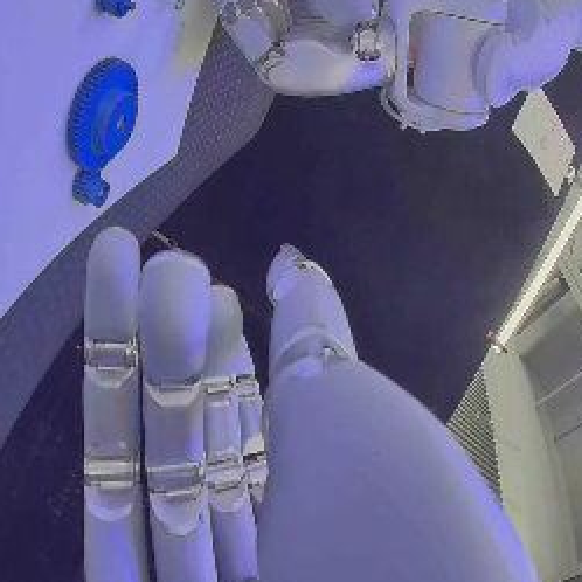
So how far is the spot at pixel (267,204) from the spot at pixel (494,199)?
[A] 50.0 cm
[B] 125.7 cm
[C] 199.5 cm
[D] 79.3 cm
D
what is distance of the spot at pixel (494,199) to the camera
[A] 388.8 cm
[B] 196.5 cm
[C] 99.3 cm
C
how much deeper in the frame is the spot at pixel (386,202) than the spot at pixel (234,106)
[A] 25.8 cm
[B] 54.6 cm
B
What is the distance between the spot at pixel (120,220) and the spot at pixel (386,202), measured point to point?
[A] 89.0 cm
[B] 42.6 cm
A
